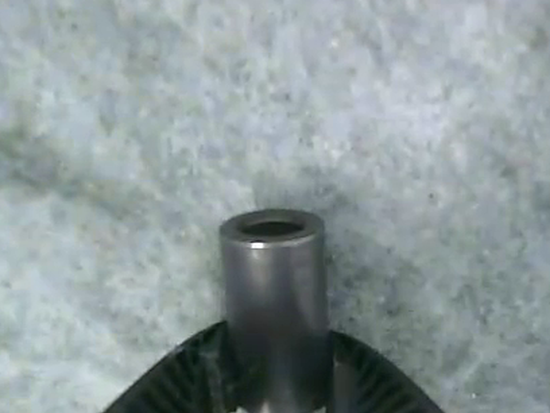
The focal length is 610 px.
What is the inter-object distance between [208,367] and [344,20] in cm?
6.6

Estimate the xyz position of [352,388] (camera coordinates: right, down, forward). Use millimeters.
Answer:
(13, 32, 104)

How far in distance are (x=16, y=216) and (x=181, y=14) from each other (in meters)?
0.047

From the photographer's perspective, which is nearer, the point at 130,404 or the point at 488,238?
the point at 130,404

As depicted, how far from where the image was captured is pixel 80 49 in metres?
0.111

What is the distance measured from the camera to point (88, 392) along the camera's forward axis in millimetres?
123

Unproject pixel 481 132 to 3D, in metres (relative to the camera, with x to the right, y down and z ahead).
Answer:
(0.039, -0.014, 0.113)

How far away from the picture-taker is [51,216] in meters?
0.115

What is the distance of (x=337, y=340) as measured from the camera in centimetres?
11.6

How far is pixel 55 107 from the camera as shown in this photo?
0.112 m

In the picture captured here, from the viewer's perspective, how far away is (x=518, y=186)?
0.115 meters

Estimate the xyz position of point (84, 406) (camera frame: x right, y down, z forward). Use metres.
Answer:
(-0.038, 0.040, 0.123)

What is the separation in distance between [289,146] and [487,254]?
45mm

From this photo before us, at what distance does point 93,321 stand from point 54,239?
17 millimetres

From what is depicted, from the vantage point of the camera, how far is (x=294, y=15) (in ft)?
0.360

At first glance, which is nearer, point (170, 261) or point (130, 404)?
point (130, 404)

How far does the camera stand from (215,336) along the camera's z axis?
0.112 m

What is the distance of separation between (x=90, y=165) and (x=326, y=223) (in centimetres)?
4.4

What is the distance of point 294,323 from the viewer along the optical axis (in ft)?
0.340

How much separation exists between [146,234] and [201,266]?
0.012 meters

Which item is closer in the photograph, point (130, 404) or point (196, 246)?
point (130, 404)
